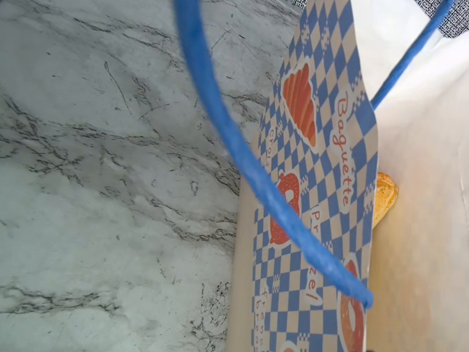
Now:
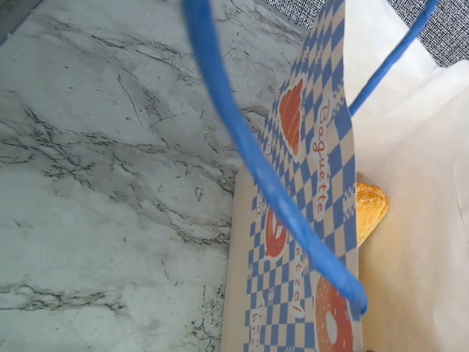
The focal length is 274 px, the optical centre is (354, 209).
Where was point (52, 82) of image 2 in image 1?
[34, 70]
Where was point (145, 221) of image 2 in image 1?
[139, 218]
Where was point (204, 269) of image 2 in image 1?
[202, 266]
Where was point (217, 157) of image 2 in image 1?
[212, 148]
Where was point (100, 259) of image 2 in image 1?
[92, 258]
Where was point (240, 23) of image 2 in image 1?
[235, 3]
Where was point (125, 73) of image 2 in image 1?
[111, 59]
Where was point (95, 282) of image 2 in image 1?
[88, 282]
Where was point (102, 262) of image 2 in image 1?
[94, 261]
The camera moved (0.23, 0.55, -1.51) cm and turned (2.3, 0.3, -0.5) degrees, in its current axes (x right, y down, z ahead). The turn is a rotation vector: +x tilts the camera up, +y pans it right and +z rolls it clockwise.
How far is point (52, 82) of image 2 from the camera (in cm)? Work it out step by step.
Match in image 1: (34, 70)
Lens distortion: small, but non-square pixels can throw off triangulation
Estimated depth ~ 27.8 cm
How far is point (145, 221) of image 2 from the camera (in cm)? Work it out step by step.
Match in image 1: (139, 218)
Lens distortion: small
Corrected for the turn = (139, 218) rotated by (-2.3, -0.3, 0.5) degrees = (136, 227)
Parallax in x = 136 - 145 = -9 px, too small to triangulate
Estimated depth ~ 28.9 cm
